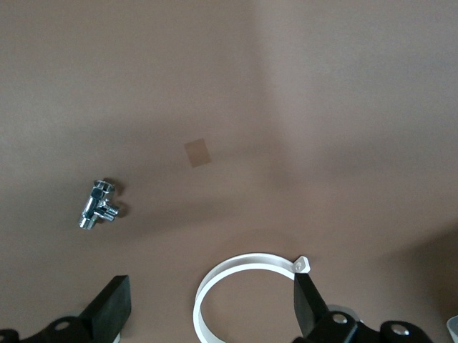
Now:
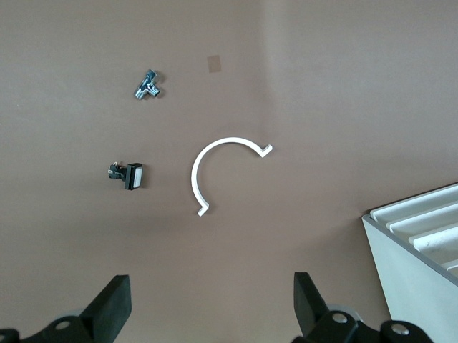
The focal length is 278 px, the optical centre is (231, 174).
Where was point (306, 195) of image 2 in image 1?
[363, 308]
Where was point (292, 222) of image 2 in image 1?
out of view
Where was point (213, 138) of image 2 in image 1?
[216, 259]
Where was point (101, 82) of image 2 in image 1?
[23, 209]
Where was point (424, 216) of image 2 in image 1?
out of view
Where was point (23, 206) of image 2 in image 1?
out of view
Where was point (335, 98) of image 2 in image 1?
[396, 171]
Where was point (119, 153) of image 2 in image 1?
[78, 302]
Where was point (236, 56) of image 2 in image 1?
[231, 134]
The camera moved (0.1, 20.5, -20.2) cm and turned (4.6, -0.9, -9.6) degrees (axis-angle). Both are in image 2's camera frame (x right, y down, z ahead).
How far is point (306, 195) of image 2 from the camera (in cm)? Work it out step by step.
Match in image 1: (363, 308)
Lens distortion: small
With the camera's turn undone = (363, 308) rotated by (-4.6, 0.9, 9.6) degrees = (347, 360)
Disparity in y = 360 - 195 = 165 px
Pixels from centre = 360 - 174 = 186 px
Depth = (focal length · move down - pixels from centre · move ahead) / disparity = (278 · 20.5 - 186 · (-20.2)) / 165 = (5699 - (-3757.2)) / 165 = 9456.2 / 165 = 57.3 cm
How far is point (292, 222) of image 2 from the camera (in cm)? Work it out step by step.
Match in image 1: out of view, so can't triangulate
Depth ≈ 57.8 cm
